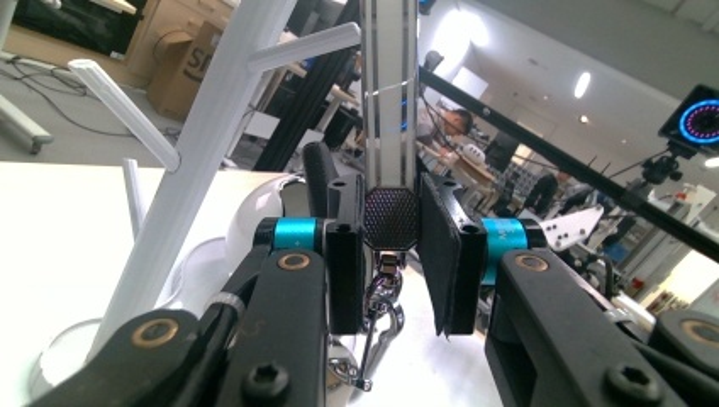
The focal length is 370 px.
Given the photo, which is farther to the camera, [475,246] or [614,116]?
[614,116]

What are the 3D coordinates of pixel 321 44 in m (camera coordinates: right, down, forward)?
(-0.015, -0.063, 0.147)

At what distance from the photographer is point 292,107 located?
1.442 meters

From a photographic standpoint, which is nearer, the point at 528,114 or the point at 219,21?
the point at 219,21

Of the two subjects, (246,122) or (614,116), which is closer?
(246,122)

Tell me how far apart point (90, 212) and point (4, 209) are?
0.173 feet

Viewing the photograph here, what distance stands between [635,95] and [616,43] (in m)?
0.590

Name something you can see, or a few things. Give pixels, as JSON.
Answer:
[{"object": "keychain", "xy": [390, 219]}]

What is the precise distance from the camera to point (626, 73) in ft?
12.610

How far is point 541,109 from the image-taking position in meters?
4.230

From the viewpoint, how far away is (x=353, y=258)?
84mm

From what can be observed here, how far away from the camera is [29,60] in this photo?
2036 mm

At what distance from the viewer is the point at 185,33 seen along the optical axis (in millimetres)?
2480

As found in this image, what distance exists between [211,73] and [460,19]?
4.658 meters

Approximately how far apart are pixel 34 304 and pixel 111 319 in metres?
0.072

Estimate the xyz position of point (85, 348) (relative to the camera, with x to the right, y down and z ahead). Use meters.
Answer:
(-0.145, 0.077, 0.193)

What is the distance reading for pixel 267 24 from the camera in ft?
0.470

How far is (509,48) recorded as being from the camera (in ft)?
14.151
